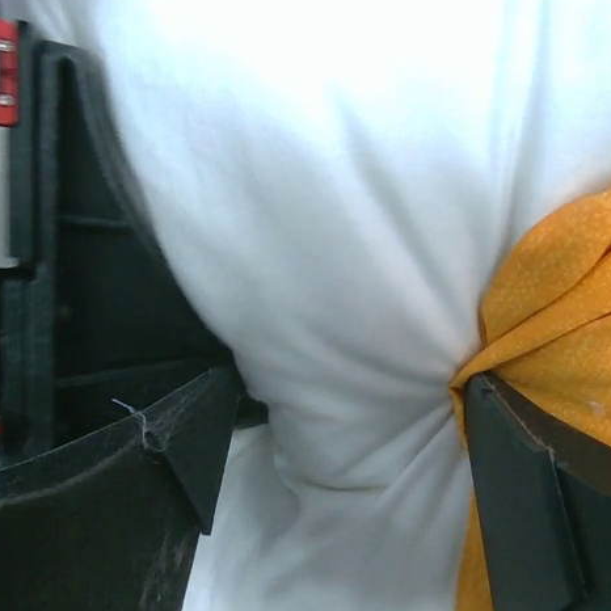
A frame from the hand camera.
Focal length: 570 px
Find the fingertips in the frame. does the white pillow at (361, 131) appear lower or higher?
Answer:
higher
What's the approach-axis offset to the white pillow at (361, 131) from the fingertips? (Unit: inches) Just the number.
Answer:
0.8
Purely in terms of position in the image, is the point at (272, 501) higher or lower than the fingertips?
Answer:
lower
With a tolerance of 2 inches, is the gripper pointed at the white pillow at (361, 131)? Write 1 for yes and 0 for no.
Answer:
0
